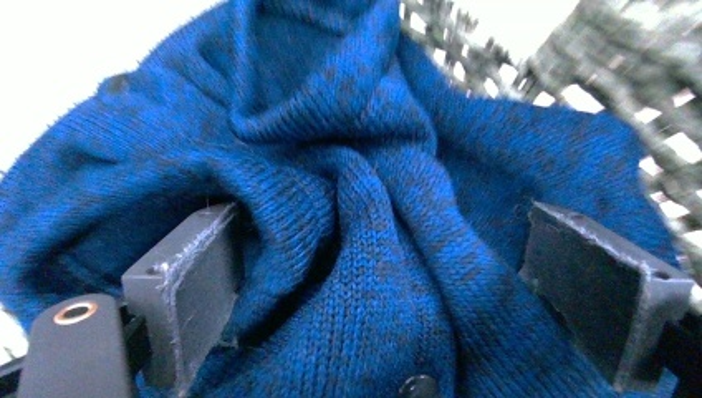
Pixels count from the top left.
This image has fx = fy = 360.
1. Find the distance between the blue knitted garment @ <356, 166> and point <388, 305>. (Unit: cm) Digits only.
3.5
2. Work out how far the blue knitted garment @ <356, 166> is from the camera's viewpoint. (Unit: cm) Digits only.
9.1
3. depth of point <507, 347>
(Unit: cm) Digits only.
7.6
